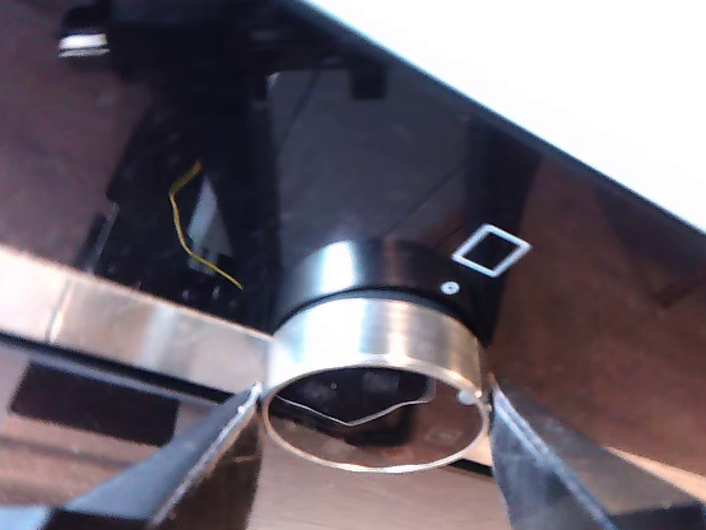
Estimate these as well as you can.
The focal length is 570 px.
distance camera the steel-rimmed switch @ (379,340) Around 0.106 meters
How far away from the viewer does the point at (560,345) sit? Around 0.134 meters
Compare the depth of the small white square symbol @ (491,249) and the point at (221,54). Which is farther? The small white square symbol @ (491,249)
